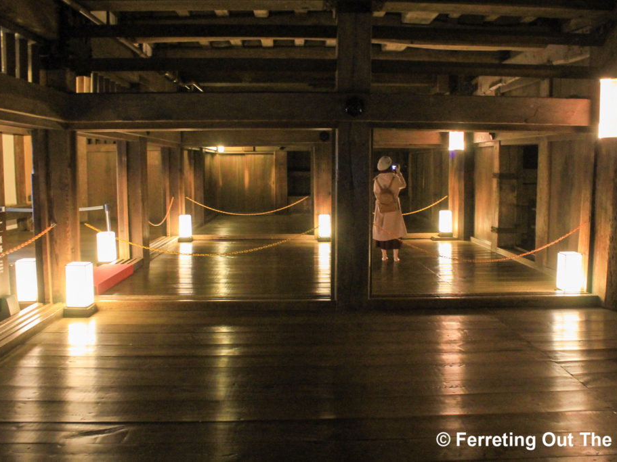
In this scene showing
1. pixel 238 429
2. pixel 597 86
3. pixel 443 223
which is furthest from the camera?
pixel 443 223

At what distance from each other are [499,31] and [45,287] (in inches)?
238

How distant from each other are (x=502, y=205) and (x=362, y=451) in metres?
7.36

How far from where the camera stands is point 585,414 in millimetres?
3555

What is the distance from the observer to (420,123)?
6055 millimetres

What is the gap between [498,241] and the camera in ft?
31.8

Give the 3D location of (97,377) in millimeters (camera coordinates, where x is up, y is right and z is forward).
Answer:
(-1155, -1663, 4254)

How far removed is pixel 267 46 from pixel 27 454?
7.19 metres

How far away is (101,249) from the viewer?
812 centimetres

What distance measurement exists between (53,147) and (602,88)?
19.8ft

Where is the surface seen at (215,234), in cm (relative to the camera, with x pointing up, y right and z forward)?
(-8, -217, 1245)

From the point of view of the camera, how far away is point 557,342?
16.4 ft

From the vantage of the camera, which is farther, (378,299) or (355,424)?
(378,299)

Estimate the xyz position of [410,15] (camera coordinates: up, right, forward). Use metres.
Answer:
(2.77, 1.31, 6.87)

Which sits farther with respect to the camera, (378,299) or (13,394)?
(378,299)

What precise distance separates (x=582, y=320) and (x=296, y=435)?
3873 mm

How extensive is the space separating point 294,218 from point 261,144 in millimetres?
4724

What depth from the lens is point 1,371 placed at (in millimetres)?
4408

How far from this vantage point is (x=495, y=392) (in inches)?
154

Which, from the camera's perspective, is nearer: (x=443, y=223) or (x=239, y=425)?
(x=239, y=425)

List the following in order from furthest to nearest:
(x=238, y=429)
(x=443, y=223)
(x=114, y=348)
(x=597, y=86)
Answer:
(x=443, y=223) → (x=597, y=86) → (x=114, y=348) → (x=238, y=429)

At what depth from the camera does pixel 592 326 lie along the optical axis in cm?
550

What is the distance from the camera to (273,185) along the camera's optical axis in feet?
54.9
